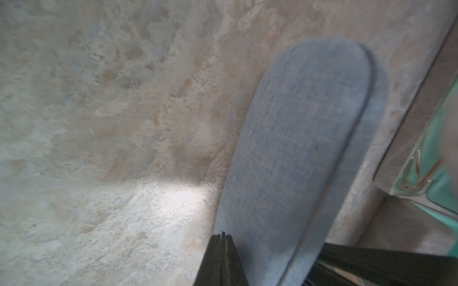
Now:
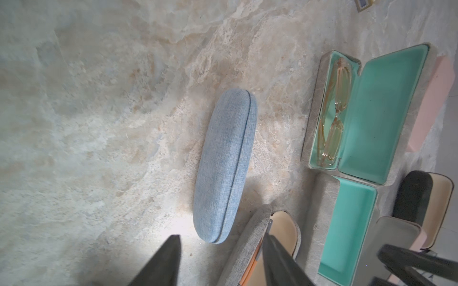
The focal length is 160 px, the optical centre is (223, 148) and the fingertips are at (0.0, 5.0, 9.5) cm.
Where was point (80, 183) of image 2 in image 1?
[8, 214]
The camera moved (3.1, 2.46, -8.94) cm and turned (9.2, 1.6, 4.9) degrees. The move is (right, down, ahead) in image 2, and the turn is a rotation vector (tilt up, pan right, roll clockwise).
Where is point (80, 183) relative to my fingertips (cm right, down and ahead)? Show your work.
Same point in image 1: (8, 214)
Lens distortion: small
Without the rotation = (8, 214) rotated by (-9.2, -1.6, -4.9) degrees = (-19, 272)
Parallax in x = -19 - 80 = -99 px
Pixels from centre = -19 - 223 = -242 px
Depth = (focal length * move right - pixels from centre * move ahead) / parallax = (160 * 3.1 - (-242) * (-8.94)) / (-99) = (496 - 2163.48) / (-99) = -1667.48 / (-99) = 16.8 cm
Right of the camera ~ -15.0 cm
Down from the camera ~ 3.3 cm
Offset = (right, down, depth) - fingertips = (-15.0, 3.3, 16.8) - (0.0, 5.0, 9.5) = (-15.0, -1.7, 7.3) cm
Would the fingertips close on that exact spot? no
